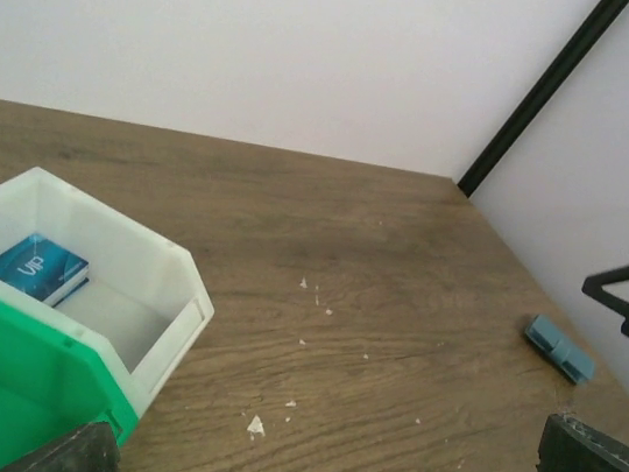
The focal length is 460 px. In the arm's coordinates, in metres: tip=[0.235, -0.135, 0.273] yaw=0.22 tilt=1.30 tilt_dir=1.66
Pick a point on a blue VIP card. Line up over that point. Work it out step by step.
Blue VIP card: at (35, 266)
Where the gripper would land: below the picture
Offset right in the picture ~ -0.153 m
Offset up in the picture ~ 0.235 m
Picture right, in the arm's axes = (cos(yaw), sin(yaw)) = (cos(0.22), sin(0.22)) = (0.976, 0.218)
Picture up, in the arm's axes = (-sin(yaw), cos(yaw)) = (-0.218, 0.976)
Move = offset right * picture right + offset up * picture up = -0.153 * (0.976, 0.218) + 0.235 * (-0.218, 0.976) = (-0.201, 0.196) m
New position = tip + move = (0.235, -0.135) + (-0.201, 0.196) = (0.034, 0.061) m
Length of the move = sqrt((-0.201)**2 + 0.196**2) = 0.281 m
Lined up before the move (within 0.02 m)? 0.281 >= 0.02, so no
